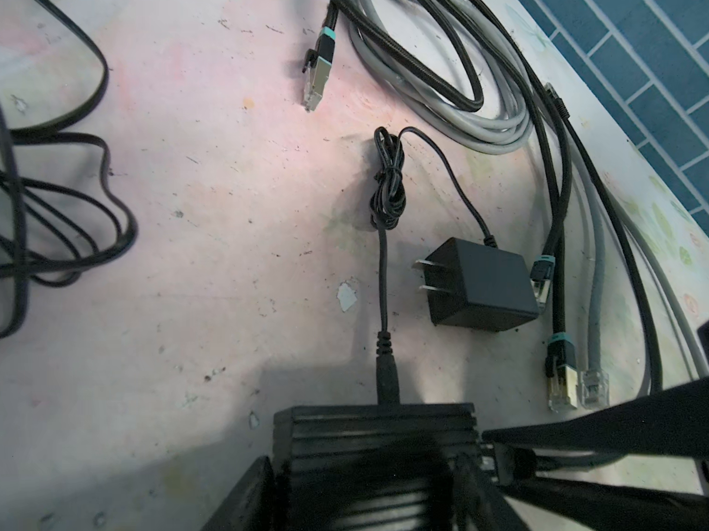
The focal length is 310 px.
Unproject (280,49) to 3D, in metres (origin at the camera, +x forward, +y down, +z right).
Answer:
(0.197, -0.120, -0.044)

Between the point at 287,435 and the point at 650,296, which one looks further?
the point at 650,296

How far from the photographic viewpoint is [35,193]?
0.353ft

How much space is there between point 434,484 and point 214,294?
3.79 inches

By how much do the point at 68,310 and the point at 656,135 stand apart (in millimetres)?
695

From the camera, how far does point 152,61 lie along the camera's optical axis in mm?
153

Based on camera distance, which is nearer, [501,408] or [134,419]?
[134,419]

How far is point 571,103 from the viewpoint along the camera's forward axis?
0.402m

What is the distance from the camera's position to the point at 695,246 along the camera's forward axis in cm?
38.9

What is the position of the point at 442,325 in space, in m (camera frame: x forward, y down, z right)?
(0.156, 0.030, 0.045)

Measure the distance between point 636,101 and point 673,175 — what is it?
0.395 feet

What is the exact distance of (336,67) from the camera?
0.701 feet

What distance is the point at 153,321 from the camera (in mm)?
105

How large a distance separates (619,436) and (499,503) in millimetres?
58

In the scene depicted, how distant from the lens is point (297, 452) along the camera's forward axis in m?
0.080

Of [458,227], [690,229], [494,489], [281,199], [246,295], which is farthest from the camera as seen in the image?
[690,229]

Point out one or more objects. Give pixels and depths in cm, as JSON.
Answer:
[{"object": "switch", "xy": [376, 428], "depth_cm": 9.1}]

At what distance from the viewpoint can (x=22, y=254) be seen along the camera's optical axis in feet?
0.283
